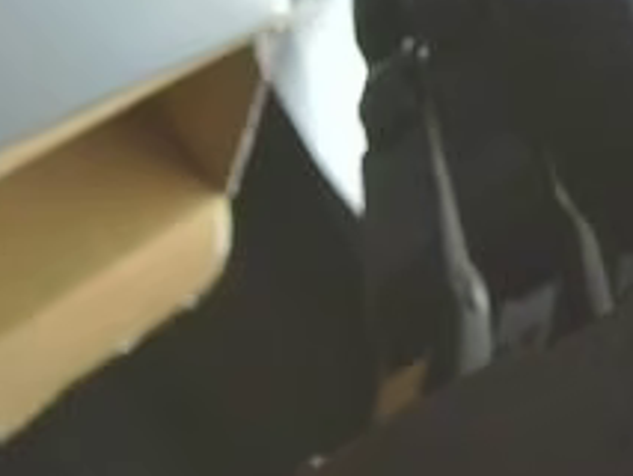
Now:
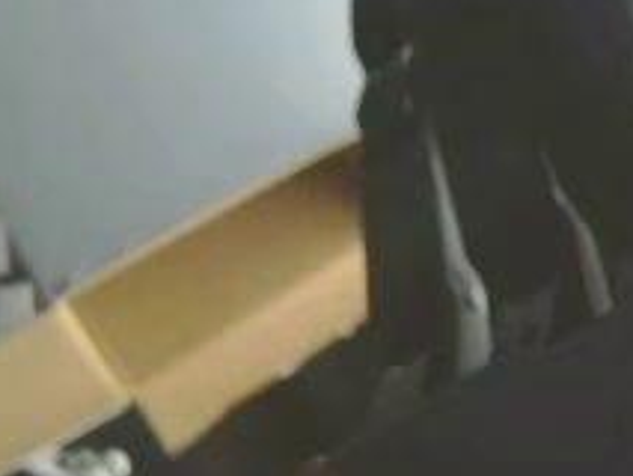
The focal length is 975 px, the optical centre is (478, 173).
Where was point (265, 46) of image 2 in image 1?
[32, 1]
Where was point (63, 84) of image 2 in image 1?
out of view
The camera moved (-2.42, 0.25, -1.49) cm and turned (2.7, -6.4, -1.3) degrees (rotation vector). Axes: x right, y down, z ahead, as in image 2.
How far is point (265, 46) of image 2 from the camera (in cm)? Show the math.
Same point in image 1: (32, 1)
Lens distortion: small
Without the rotation = (32, 1) rotated by (-2.7, 6.4, 1.3) degrees = (164, 46)
Disparity in x = 164 − 265 = -101 px
Pixels from centre = 164 − 478 = -314 px
Depth = (focal length × move right − pixels from centre × move ahead) / disparity = (975 × (-2.42) − (-314) × (-1.49)) / (-101) = (-2359.5 − 467.86) / (-101) = -2827.36 / (-101) = 28.0 cm
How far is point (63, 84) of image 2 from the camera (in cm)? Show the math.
Same point in image 1: out of view, so can't triangulate
Depth ≈ 26.3 cm
